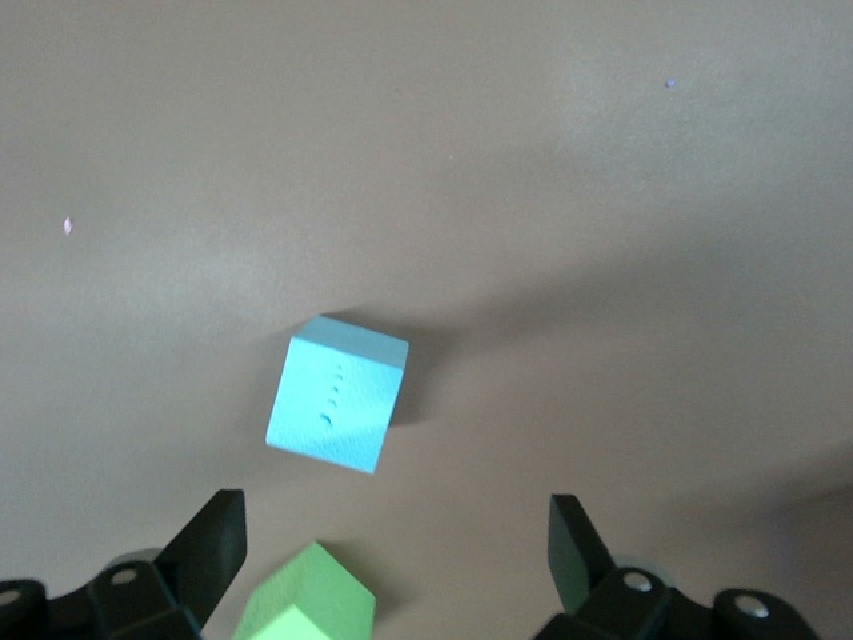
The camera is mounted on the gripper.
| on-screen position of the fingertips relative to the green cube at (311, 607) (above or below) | above |
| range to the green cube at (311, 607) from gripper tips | 18.0 centimetres |
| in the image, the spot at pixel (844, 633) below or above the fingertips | below |
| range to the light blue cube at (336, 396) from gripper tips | 11.0 centimetres |
